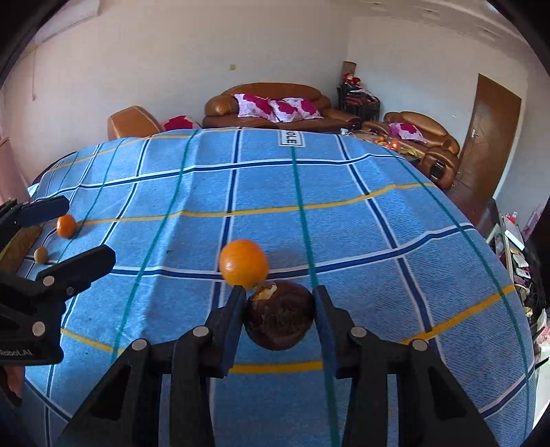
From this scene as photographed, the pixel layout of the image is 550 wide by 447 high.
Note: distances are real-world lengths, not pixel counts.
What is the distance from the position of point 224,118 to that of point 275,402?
94.79 inches

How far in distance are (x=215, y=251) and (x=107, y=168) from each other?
278 millimetres

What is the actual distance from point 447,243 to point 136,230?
31.8cm

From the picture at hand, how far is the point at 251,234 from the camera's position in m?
0.204

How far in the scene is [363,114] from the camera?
9.524 ft

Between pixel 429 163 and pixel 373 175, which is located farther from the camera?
pixel 429 163

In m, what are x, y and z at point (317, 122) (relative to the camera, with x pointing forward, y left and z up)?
(2.348, -0.499, 1.442)

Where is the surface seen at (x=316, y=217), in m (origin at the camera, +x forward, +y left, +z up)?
(0.213, -0.039, 0.019)

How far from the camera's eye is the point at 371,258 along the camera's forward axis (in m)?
0.167

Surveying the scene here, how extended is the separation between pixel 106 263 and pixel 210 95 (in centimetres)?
279.2

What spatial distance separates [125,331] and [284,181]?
22.9 cm

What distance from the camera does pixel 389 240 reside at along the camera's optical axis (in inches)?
6.81

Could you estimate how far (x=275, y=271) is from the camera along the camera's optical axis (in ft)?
0.575

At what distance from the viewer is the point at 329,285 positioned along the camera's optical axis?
0.161 metres

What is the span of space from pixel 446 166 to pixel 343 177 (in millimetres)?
2798

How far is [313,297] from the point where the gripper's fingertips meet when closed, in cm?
2.8

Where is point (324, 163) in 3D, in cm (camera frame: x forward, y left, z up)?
(26.6, -6.3, 9.8)

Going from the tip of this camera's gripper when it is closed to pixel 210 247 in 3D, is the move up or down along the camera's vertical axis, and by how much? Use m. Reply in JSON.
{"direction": "up", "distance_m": 0.027}

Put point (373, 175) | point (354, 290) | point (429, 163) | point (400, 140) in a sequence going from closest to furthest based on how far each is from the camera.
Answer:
point (354, 290), point (373, 175), point (429, 163), point (400, 140)

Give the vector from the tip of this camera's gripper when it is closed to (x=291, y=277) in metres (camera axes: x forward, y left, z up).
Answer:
(0.041, -0.010, 0.003)

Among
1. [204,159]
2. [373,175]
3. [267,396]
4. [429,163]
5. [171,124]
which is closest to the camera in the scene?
[267,396]

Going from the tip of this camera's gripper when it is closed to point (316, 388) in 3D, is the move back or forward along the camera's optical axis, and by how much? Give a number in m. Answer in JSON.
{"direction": "back", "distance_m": 0.023}

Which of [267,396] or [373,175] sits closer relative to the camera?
[267,396]

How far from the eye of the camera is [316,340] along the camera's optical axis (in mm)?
131

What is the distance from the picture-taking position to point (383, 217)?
7.53 inches

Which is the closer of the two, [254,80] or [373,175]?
[373,175]

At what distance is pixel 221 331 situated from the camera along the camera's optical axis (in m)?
0.073
